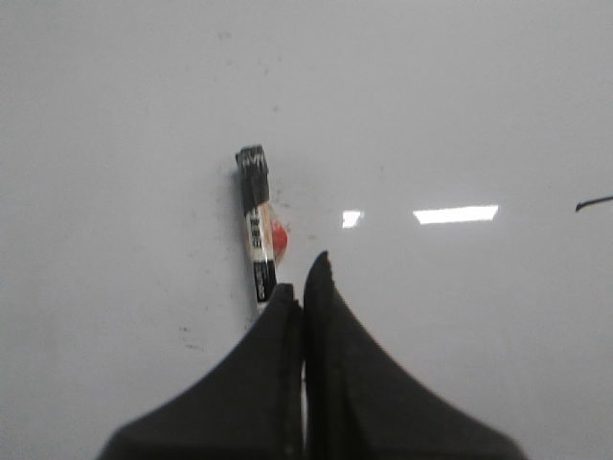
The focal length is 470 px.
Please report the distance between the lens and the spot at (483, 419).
12.7in
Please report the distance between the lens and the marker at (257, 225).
12.3in
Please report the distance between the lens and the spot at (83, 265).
13.3in
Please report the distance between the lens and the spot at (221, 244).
13.3in
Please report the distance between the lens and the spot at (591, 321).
12.8in
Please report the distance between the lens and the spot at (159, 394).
13.0in
